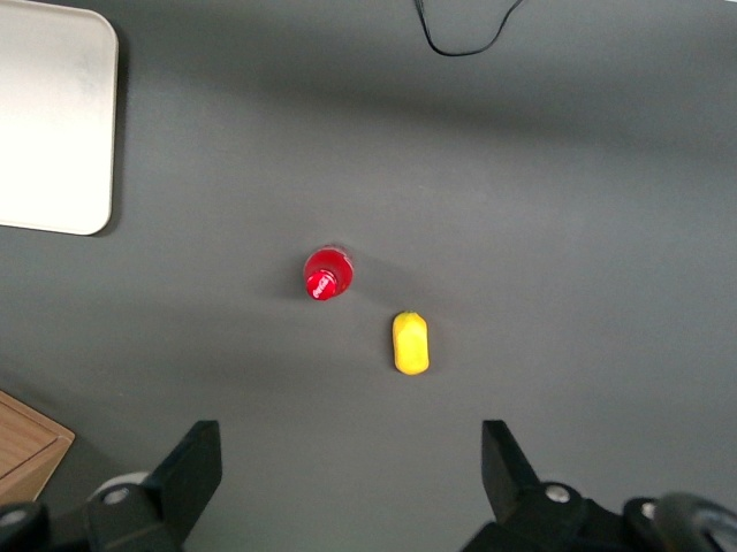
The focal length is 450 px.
**I need to know: is the lemon near [411, 342] over 100 centimetres from the camera? Write 1 for yes and 0 for no.**
0

**I need to know: is the bottle cap near [327, 276] over 29 centimetres from the camera? Write 1 for yes and 0 for no.**
1

**I need to know: is the spot at pixel [27, 447] over 96 centimetres from the camera? Write 1 for yes and 0 for no.**
0

**I need to know: is the spot at pixel [209, 145] over 33 centimetres from the camera? Write 1 for yes and 0 for no.**
1

